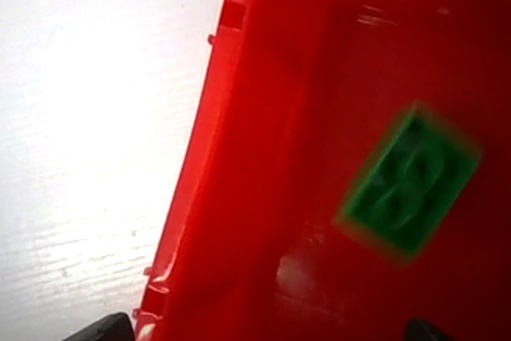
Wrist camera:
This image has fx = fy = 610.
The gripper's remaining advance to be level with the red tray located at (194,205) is 46 millimeters.
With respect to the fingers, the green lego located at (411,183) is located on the right.
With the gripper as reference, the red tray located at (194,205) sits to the left.
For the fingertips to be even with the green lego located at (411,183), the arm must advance 76 millimeters.
